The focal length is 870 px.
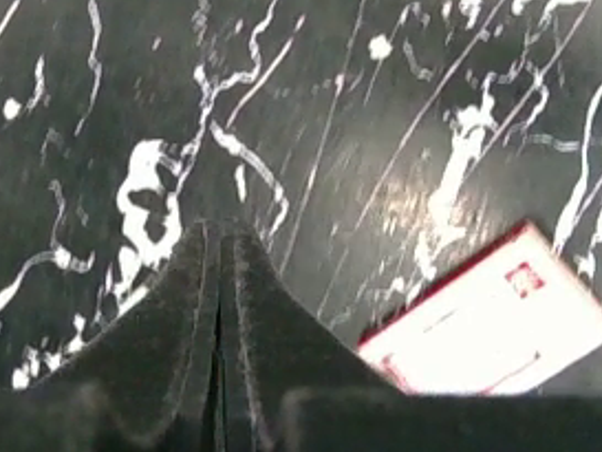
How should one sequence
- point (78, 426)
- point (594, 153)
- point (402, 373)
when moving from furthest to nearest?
point (402, 373) → point (594, 153) → point (78, 426)

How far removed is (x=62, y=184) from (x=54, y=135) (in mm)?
18

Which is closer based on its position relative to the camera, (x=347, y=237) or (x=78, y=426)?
(x=78, y=426)

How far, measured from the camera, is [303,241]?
0.955 ft

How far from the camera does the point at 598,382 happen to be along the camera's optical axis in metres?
0.275

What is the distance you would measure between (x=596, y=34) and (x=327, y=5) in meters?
0.079

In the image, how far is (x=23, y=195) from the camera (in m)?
0.316

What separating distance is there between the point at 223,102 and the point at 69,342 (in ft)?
0.374

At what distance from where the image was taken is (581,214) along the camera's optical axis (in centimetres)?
26.5

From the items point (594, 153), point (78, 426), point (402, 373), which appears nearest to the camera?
point (78, 426)

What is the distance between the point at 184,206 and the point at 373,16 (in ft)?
0.303

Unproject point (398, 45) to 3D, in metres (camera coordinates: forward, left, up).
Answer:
(0.265, -0.030, 0.056)

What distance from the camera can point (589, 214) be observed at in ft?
0.868

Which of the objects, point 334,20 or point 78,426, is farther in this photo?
point 334,20

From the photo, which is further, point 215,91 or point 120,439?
point 215,91

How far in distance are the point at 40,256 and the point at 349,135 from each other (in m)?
0.128

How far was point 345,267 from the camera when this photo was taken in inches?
11.41

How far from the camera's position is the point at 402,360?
0.281 metres

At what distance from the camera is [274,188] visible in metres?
0.288

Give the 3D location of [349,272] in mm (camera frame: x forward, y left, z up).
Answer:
(290, -15, -15)

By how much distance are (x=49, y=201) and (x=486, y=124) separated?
15.7 cm

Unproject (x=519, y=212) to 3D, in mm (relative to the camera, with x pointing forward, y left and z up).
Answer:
(270, -66, 5)

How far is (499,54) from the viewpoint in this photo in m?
0.258
